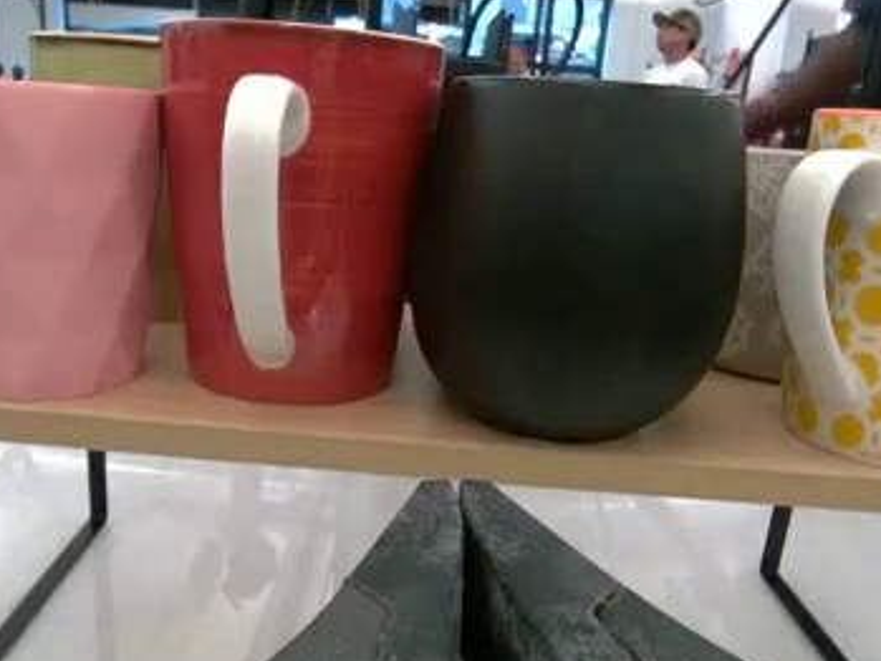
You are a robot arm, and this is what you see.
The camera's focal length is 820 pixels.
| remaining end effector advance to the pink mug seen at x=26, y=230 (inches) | 6 |
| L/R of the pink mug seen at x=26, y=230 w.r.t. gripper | left |
